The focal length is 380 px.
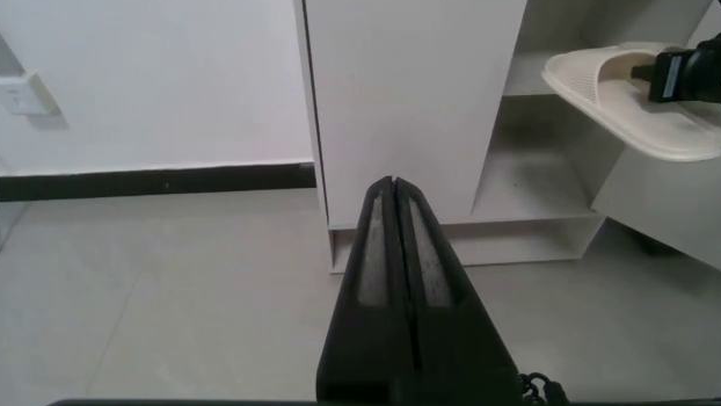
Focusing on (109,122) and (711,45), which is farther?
(109,122)

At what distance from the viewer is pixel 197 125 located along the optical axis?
875 millimetres

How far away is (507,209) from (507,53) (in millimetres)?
330

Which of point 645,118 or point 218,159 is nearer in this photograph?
point 645,118

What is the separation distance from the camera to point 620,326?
732mm

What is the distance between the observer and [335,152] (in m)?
0.588

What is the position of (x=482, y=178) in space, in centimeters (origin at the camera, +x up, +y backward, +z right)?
(5.2, -79.4, 25.6)

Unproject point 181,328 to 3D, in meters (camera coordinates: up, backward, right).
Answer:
(-0.246, -0.727, -0.352)

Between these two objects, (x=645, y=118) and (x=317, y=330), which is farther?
(x=317, y=330)

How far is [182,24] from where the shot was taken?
72.9 centimetres

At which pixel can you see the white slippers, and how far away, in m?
(642, 98), 0.425 m

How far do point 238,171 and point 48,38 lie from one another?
444 millimetres

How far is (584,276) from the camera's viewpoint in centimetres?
81.2

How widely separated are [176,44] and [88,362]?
631mm

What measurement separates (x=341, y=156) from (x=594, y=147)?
1.665ft

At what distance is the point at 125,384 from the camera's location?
65.2 centimetres

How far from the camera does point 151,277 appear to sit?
810 millimetres

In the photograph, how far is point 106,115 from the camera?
2.756ft
